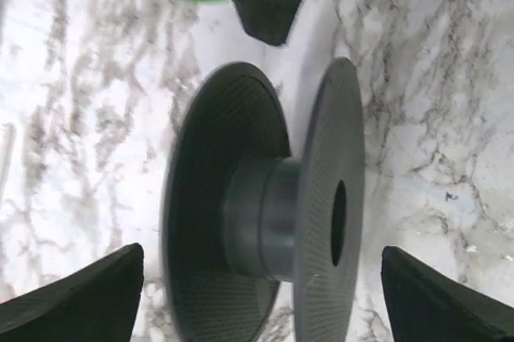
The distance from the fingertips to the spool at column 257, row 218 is 0.093 meters.
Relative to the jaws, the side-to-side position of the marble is 0.164 meters right.
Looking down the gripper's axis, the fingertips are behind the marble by 0.189 meters.
